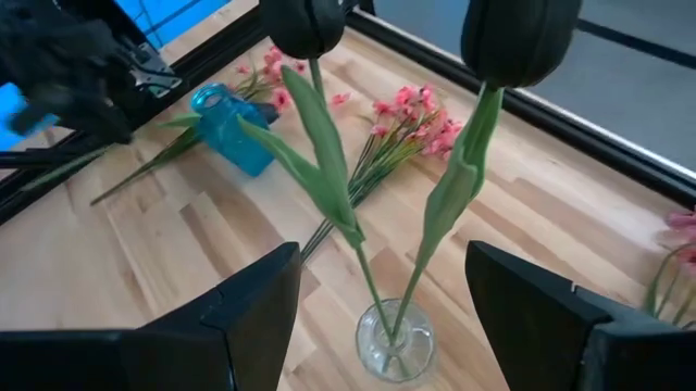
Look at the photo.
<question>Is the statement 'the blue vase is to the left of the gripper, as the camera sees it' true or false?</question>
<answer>true</answer>
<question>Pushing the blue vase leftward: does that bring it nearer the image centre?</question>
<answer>no</answer>
